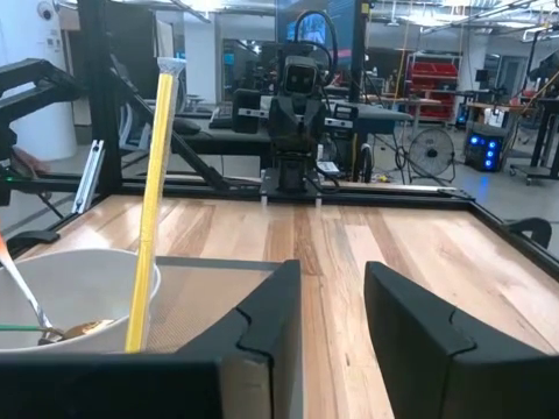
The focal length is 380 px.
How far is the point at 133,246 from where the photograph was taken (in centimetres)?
55.1

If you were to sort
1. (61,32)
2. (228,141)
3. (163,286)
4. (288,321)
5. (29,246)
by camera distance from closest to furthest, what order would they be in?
(288,321) → (163,286) → (29,246) → (228,141) → (61,32)

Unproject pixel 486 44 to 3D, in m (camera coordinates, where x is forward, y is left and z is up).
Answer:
(4.555, -2.572, 2.051)

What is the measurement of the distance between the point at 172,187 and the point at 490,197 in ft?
12.738

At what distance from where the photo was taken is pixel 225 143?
1112 mm

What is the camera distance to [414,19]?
4.499m

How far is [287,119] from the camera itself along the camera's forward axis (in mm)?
539

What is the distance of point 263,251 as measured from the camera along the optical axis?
21.46 inches

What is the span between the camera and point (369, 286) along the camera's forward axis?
9.6cm

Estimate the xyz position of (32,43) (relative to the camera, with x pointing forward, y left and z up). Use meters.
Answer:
(2.896, 1.843, 1.238)

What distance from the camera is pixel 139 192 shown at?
76.7 centimetres

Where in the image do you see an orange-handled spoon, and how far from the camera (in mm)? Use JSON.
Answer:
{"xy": [0, 251], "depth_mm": 338}

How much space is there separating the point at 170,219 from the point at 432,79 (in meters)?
4.786

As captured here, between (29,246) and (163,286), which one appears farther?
(29,246)

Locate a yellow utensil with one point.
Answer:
(154, 199)

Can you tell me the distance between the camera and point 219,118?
1232 mm

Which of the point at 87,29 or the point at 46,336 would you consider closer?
the point at 46,336

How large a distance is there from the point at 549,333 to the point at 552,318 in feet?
0.124

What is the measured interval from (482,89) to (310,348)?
5234mm
